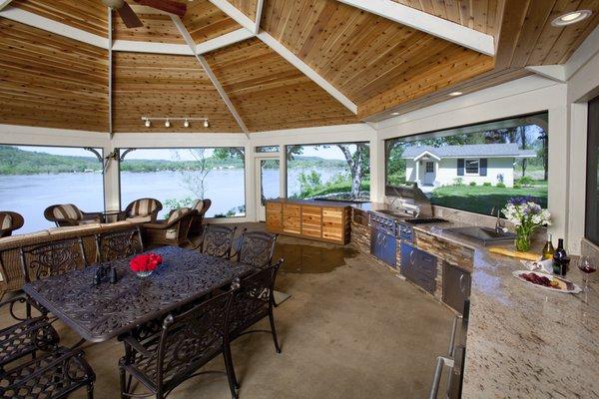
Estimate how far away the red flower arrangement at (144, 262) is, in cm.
245.1
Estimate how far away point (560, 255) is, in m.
2.029
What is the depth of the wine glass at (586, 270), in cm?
185.7
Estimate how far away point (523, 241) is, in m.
2.637
